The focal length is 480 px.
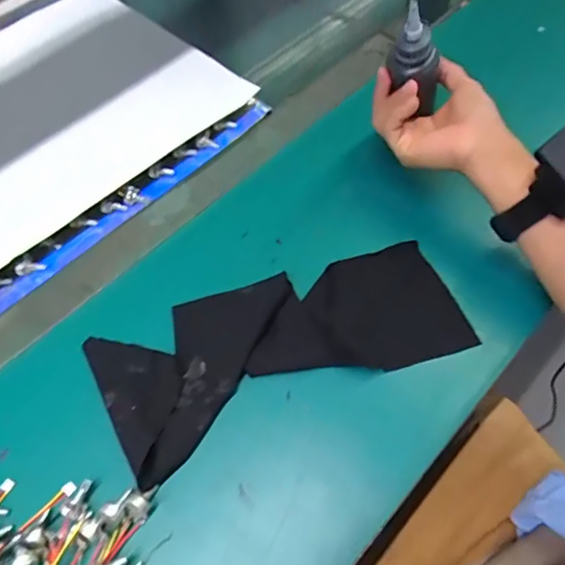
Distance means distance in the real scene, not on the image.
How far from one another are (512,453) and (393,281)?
248 millimetres

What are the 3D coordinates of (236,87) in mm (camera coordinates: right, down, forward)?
(-54, -229, 565)

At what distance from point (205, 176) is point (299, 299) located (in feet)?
0.601

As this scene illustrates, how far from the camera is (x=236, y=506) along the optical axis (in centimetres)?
34.4

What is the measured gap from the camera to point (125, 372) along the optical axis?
38.8 cm

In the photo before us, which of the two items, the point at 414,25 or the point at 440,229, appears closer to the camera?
the point at 414,25

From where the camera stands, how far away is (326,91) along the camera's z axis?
53.0 cm

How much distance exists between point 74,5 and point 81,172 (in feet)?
0.877

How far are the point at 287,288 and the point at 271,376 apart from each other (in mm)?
79

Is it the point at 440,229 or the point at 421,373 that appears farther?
the point at 440,229

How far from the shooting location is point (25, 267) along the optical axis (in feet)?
1.522

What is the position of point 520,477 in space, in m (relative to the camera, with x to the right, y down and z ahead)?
(0.241, 0.198, 0.485)

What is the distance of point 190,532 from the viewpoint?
337 millimetres

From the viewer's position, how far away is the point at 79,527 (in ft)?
1.076

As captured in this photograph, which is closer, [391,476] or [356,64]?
[391,476]

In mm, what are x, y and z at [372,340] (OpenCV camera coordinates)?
(73, 48, 392)

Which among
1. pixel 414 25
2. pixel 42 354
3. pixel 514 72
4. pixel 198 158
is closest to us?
pixel 414 25

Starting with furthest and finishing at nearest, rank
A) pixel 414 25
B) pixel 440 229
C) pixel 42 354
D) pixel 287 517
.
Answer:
pixel 440 229 > pixel 42 354 > pixel 414 25 > pixel 287 517

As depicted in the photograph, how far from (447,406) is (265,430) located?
5.68 inches

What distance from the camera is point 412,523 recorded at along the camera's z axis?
46.9 cm

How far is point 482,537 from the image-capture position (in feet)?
1.501

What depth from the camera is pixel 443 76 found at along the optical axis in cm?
44.7

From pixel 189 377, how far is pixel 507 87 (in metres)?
0.699
